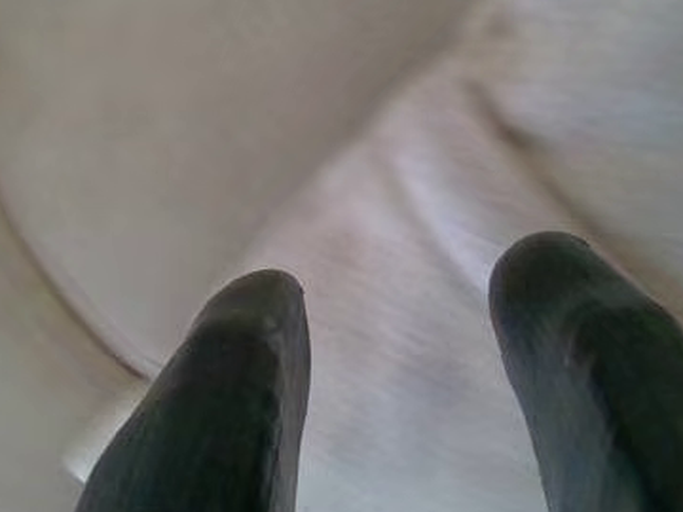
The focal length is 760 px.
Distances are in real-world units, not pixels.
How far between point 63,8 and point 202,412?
0.332 meters

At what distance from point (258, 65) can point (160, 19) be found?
0.053 meters

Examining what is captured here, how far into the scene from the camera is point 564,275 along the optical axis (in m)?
0.087

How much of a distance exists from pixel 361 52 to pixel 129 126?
0.358 ft

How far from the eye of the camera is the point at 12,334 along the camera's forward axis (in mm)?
327

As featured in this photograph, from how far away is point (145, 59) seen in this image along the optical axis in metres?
0.313

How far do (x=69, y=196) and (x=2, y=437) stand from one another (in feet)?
0.352

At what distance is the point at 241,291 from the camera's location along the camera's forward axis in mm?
91

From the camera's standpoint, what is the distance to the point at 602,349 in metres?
0.073

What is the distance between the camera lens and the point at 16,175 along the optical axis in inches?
13.66

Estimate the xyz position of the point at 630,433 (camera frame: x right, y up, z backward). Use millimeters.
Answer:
(25, -15, -66)

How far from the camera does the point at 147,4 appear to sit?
1.031ft

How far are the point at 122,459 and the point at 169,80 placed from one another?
0.266 metres

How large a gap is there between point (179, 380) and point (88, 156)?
27.6 cm

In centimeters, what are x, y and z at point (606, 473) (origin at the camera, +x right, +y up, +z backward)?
(2.4, -1.9, -6.9)

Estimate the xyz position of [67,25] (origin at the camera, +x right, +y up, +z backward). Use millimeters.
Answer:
(-127, 106, -343)

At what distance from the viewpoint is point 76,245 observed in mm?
322

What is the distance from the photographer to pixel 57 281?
1.061ft
